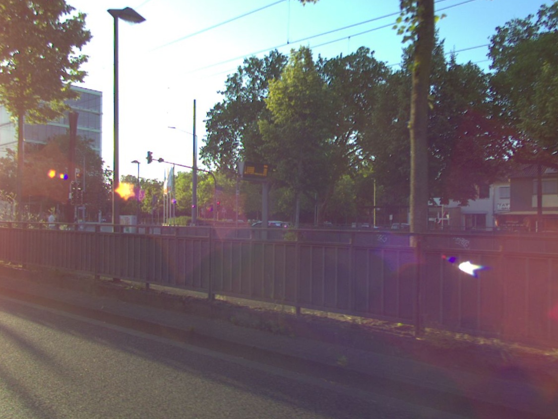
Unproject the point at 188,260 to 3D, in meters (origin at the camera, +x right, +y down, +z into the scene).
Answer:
(-1.26, 0.69, 6.77)

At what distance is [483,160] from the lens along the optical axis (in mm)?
27462

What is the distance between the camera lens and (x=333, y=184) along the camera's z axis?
3842 cm

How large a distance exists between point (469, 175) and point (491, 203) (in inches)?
1415

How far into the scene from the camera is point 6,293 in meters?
8.81

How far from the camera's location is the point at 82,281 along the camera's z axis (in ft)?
27.6

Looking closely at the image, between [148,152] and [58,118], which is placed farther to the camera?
[148,152]

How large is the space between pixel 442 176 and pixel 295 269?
25803mm

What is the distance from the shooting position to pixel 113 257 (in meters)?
7.94

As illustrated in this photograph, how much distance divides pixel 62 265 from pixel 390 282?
253 inches

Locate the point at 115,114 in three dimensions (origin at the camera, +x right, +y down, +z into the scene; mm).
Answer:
(-2719, -1534, 8066)

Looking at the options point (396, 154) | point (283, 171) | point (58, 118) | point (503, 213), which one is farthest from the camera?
point (503, 213)

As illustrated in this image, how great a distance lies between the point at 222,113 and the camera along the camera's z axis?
5145 centimetres

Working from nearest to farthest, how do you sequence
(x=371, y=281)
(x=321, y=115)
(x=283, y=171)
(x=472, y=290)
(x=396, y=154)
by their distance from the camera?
(x=472, y=290)
(x=371, y=281)
(x=321, y=115)
(x=396, y=154)
(x=283, y=171)

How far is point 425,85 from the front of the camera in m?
5.18

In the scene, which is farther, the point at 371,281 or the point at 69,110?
the point at 69,110

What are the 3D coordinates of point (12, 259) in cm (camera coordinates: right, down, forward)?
(-576, 105, 1031)

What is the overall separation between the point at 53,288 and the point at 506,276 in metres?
7.55

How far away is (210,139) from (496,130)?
2543 centimetres

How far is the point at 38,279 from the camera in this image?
30.1 feet

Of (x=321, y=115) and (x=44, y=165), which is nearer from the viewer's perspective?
(x=321, y=115)

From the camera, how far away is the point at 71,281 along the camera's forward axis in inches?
334

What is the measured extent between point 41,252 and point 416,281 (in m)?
7.64
